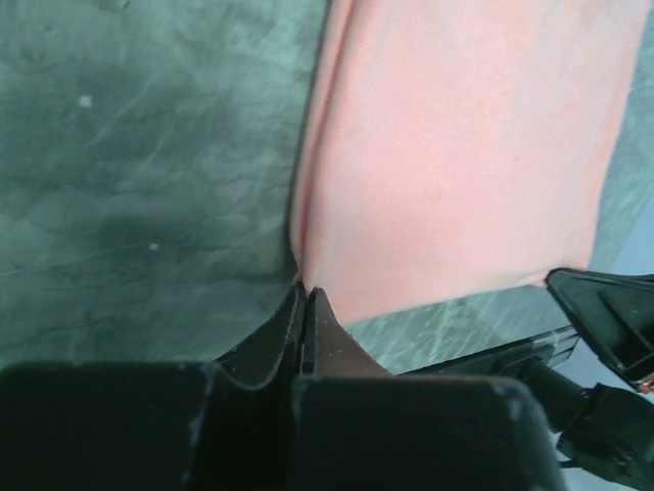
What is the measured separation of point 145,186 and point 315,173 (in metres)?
0.056

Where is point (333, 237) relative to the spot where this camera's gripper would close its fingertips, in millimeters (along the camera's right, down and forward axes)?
(9, -22, 3)

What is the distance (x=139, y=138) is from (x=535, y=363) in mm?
494

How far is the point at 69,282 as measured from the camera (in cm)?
10.9

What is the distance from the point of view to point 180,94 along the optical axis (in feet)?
0.351

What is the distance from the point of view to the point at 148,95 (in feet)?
0.335

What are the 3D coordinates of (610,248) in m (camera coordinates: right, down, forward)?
(0.409, 0.000, 0.568)

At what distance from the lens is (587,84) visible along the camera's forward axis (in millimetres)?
234

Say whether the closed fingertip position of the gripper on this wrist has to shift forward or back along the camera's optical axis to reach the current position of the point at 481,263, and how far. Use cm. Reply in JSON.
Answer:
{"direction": "forward", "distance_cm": 7.4}

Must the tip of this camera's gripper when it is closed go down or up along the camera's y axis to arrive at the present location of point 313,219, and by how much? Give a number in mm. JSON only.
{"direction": "up", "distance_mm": 28}

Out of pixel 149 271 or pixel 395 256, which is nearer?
pixel 149 271

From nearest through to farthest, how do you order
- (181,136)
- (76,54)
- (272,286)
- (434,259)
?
(76,54), (181,136), (272,286), (434,259)

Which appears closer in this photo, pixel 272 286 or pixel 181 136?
pixel 181 136

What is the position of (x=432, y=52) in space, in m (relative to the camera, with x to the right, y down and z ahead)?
(0.041, -0.074, 0.151)

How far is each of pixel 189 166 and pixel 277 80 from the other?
38 mm

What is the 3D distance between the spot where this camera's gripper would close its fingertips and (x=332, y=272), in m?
0.015

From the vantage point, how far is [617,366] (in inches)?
10.57

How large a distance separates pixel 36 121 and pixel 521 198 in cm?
22.7

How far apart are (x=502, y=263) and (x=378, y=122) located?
13.7 centimetres

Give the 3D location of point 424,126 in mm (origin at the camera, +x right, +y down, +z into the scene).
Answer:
(40, -49, 162)

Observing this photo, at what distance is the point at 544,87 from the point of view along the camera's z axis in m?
0.207

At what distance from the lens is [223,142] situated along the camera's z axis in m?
0.121

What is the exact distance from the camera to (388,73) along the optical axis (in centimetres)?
14.2

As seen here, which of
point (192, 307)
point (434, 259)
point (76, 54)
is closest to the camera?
point (76, 54)

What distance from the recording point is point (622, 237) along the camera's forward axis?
59.7 centimetres

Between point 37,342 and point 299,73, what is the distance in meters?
0.110

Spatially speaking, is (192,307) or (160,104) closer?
(160,104)
